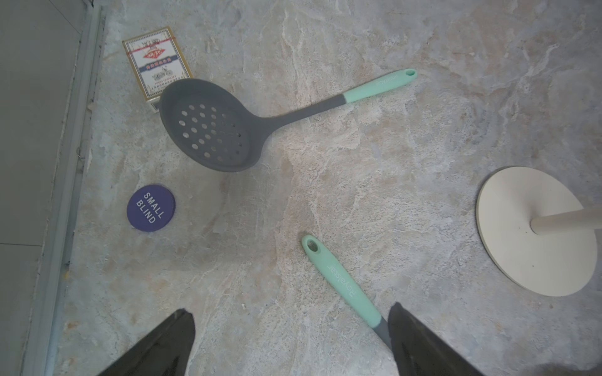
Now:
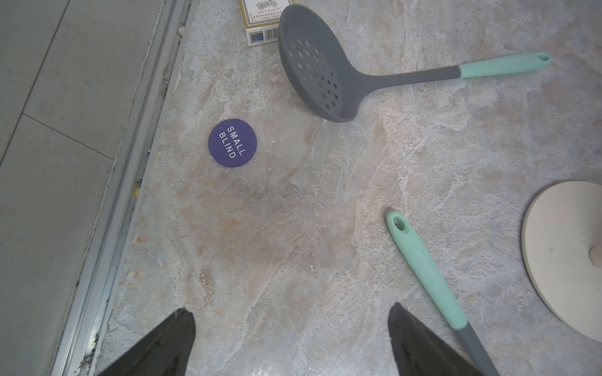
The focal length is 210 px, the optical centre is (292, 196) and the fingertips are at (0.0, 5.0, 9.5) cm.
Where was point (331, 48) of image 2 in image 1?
[228, 102]
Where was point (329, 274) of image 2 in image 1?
[259, 308]
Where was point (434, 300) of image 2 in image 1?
[352, 307]
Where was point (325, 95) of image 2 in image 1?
[228, 147]
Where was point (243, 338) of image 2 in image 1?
out of view
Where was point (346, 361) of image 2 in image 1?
out of view
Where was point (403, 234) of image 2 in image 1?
[316, 254]
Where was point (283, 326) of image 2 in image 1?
[224, 369]
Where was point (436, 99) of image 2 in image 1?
[331, 125]
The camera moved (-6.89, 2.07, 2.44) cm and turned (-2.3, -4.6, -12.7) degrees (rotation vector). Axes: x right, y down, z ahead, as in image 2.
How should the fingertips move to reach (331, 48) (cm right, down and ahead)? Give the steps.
Match in image 1: (228, 102)
Lens distortion: small
With the camera's turn undone = (228, 102) rotated by (2.3, 4.6, 12.7) degrees = (268, 83)
Shift in x = 268 − 331 = -63 px
Pixels from centre = 268 − 292 = -24 px
Depth = (focal length × move right − pixels from centre × move ahead) / shift = (210 × (-6.89) − (-24) × 2.44) / (-63) = (-1446.9 − (-58.56)) / (-63) = -1388.34 / (-63) = 22.0 cm
Right of the camera ≈ 4.1 cm
Down from the camera ≈ -14.6 cm
Offset = (right, down, depth) − fingertips = (4.1, -14.6, 22.0) − (0.0, 5.0, 9.5) = (4.1, -19.6, 12.5) cm
Between the fingers? no
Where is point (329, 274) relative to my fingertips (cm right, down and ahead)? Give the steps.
Match in image 1: (259, 308)
Lens distortion: small
With the camera's turn undone = (259, 308) rotated by (2.3, 4.6, 12.7) degrees = (254, 288)
Shift in x = 254 − 329 = -75 px
Pixels from centre = 254 − 292 = -38 px
Depth = (focal length × move right − pixels from centre × move ahead) / shift = (210 × (-6.89) − (-38) × 2.44) / (-75) = (-1446.9 − (-92.72)) / (-75) = -1354.18 / (-75) = 18.1 cm
Right of the camera ≈ 3.1 cm
Down from the camera ≈ 6.3 cm
Offset = (right, down, depth) − fingertips = (3.1, 6.3, 18.1) − (0.0, 5.0, 9.5) = (3.1, 1.3, 8.6) cm
Between the fingers? no
